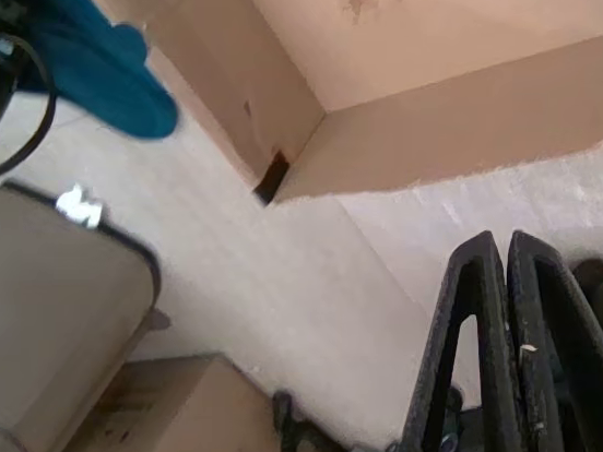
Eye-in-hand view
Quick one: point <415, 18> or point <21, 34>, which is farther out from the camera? point <21, 34>
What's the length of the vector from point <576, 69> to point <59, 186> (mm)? approximately 738 millimeters
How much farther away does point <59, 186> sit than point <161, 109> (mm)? approximately 235 millimeters
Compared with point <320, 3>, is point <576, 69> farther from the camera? nope
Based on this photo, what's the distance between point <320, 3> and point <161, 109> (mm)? approximately 249 millimeters
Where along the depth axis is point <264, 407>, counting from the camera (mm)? approximately 1172 millimeters
